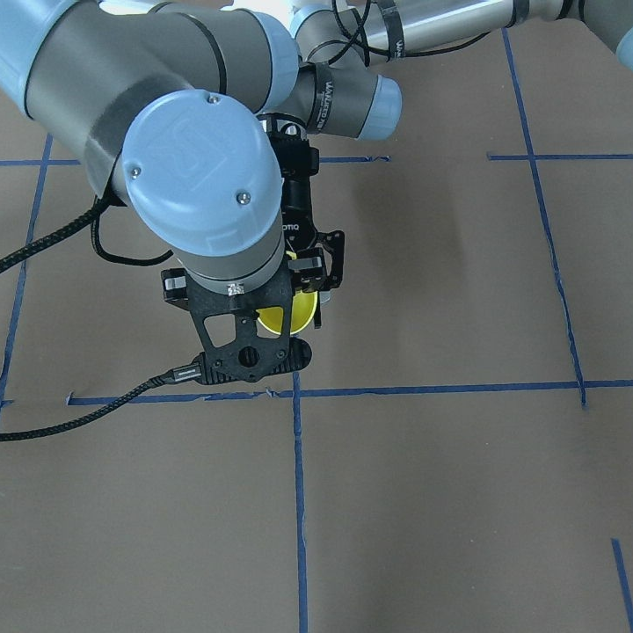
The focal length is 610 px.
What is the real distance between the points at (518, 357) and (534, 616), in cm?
33.7
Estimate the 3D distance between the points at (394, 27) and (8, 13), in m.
0.556
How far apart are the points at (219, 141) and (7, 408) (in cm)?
67.5
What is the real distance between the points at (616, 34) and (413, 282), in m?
0.407
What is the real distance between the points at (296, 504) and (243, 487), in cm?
7.1
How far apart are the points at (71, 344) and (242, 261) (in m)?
0.587
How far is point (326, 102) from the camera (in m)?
0.685
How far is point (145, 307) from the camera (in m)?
0.880
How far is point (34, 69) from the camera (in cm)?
32.4
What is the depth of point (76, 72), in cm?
32.1
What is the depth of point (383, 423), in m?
0.822
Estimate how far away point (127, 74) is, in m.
0.322
